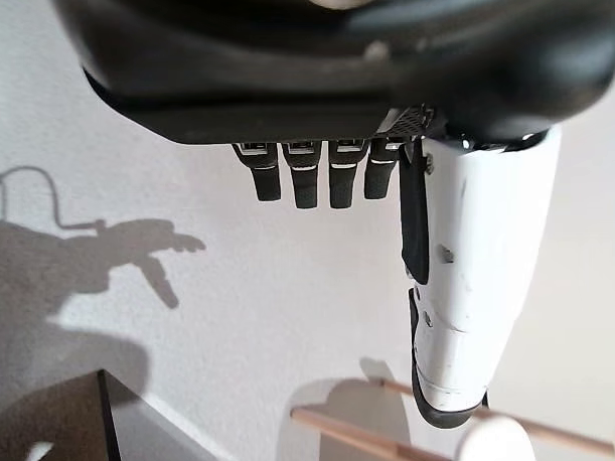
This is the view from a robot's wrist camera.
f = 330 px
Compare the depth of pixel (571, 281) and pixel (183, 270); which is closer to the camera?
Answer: pixel (183, 270)
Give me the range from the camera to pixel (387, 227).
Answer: 44.0 inches
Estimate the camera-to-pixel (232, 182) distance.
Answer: 28.6 inches
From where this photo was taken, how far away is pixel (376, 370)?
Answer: 37.1 inches
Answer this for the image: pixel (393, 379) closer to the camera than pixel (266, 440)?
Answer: no
